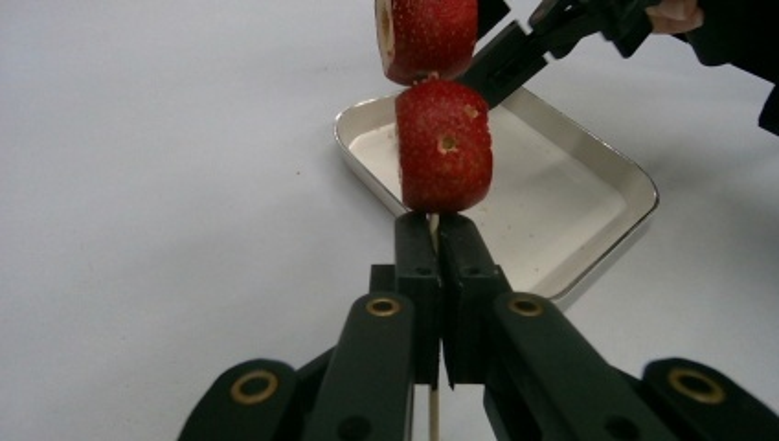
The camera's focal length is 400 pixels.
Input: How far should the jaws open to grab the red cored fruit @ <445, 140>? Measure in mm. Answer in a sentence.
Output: Measured across, the red cored fruit @ <445, 140> comes to 21 mm.
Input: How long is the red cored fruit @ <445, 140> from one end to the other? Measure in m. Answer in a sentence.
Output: The estimate for the length of the red cored fruit @ <445, 140> is 0.031 m.
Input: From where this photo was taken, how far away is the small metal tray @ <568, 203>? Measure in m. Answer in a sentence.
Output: The z-distance from the camera to the small metal tray @ <568, 203> is 0.232 m.
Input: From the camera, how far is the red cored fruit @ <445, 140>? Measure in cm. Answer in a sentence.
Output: From the viewpoint of this photo, the red cored fruit @ <445, 140> is 8.8 cm away.
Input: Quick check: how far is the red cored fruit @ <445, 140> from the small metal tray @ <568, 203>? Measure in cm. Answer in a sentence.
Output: The distance from the red cored fruit @ <445, 140> to the small metal tray @ <568, 203> is 17.2 cm.
